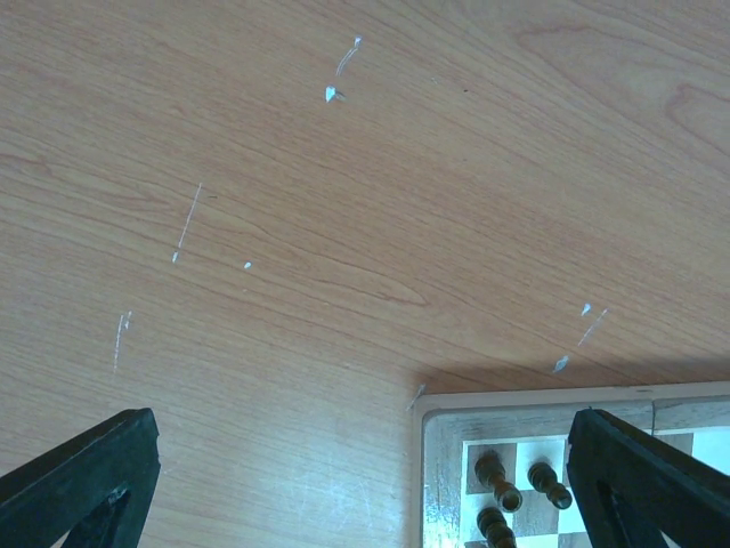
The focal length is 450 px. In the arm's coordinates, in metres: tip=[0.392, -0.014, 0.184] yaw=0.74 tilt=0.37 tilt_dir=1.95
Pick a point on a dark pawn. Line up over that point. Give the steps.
Dark pawn: at (543, 478)
Going straight down, the gripper lands at: (325, 310)
Gap right in the image: about 0.123 m
Gap up in the image: about -0.095 m
Image right, in the arm's axes = (cos(yaw), sin(yaw)) = (cos(0.74), sin(0.74)) = (0.738, 0.674)
Image up, in the arm's axes = (-sin(yaw), cos(yaw)) = (-0.674, 0.738)
Move = gap right * image right + gap up * image up = 0.123 * (0.738, 0.674) + (-0.095) * (-0.674, 0.738) = (0.155, 0.013) m
Target = tip + move = (0.392, -0.014) + (0.155, 0.013) = (0.547, -0.001) m
Distance to move = sqrt(0.155^2 + 0.013^2) = 0.156 m
Lined up to begin with (within 0.02 m)? 0.156 >= 0.02, so no
